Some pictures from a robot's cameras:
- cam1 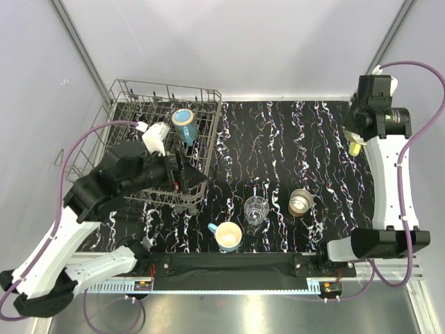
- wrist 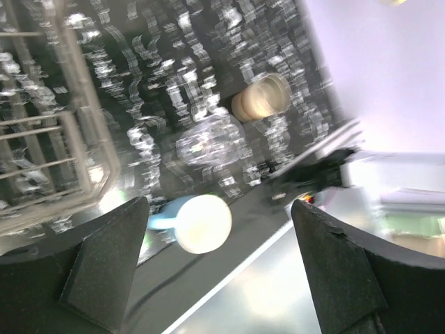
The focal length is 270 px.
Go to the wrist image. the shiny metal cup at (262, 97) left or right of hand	right
